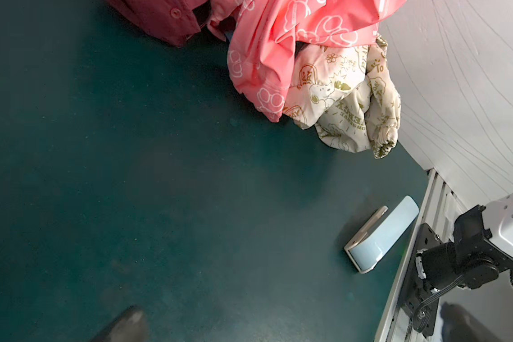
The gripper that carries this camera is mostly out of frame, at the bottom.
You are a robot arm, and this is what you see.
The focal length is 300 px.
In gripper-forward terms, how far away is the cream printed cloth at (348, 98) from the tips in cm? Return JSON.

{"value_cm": 36.9}

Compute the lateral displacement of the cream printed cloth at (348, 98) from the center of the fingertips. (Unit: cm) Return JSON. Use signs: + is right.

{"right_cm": 8.2}

